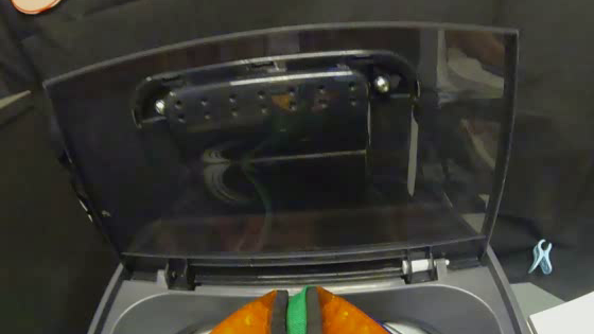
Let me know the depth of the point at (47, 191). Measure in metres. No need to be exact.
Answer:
0.27 metres
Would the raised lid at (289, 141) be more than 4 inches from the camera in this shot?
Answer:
Yes
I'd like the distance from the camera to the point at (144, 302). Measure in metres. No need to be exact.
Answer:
0.30 metres
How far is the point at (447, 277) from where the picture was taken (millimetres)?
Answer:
292 millimetres
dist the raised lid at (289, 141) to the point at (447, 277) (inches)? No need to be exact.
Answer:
8 inches
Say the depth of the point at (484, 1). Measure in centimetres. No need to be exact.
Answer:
60 centimetres
